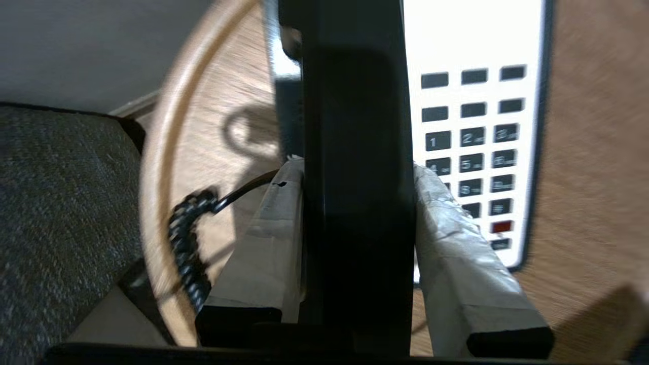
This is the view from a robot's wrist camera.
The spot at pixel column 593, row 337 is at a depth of 28.5 centimetres.
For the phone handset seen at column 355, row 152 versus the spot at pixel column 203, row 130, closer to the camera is the phone handset seen at column 355, row 152.
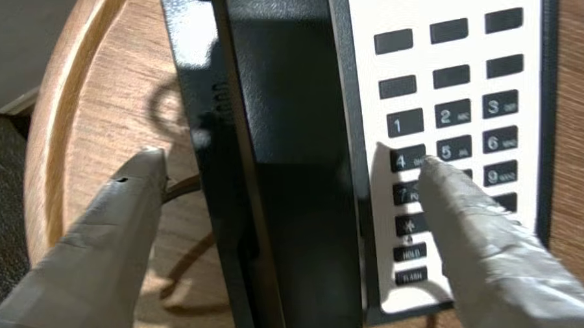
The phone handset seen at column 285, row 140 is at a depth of 14.4 centimetres.
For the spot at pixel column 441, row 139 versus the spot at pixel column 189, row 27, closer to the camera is the spot at pixel column 189, row 27.
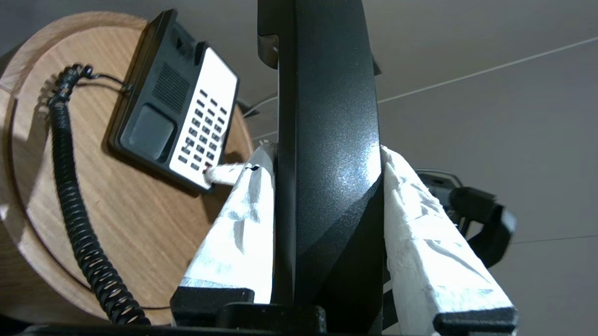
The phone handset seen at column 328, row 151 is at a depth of 9.8 centimetres.
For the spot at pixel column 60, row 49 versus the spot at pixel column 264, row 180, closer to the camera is the spot at pixel column 264, row 180.
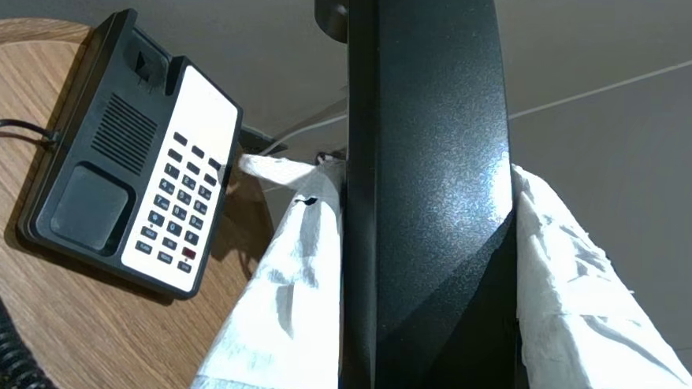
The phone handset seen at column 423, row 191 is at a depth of 9.5 centimetres.
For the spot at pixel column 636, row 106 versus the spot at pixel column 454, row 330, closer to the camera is the spot at pixel column 454, row 330.
